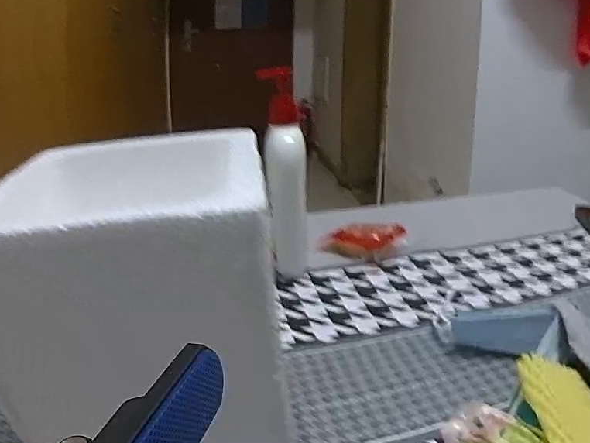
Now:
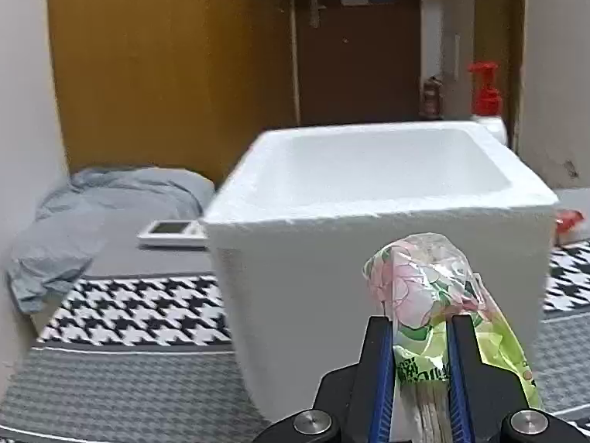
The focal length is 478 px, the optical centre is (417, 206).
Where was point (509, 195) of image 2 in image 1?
[215, 202]
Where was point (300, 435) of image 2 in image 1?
on the gripper
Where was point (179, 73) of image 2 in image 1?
[39, 99]
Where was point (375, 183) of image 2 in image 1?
[144, 200]
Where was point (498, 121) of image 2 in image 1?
[294, 131]
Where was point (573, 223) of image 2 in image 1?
[391, 238]
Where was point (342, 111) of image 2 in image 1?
hidden
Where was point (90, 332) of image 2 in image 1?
out of view
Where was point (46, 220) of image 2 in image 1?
out of view
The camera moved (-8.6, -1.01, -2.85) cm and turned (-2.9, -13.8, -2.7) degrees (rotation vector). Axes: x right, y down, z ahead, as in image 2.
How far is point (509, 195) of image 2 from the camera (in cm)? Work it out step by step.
Match in image 1: (215, 202)
Lens distortion: too large to triangulate
Estimated depth ≈ 23.4 cm
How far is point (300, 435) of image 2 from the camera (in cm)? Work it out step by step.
Match in image 1: it moves with the camera, so can't triangulate
Estimated depth ≈ 7.6 cm
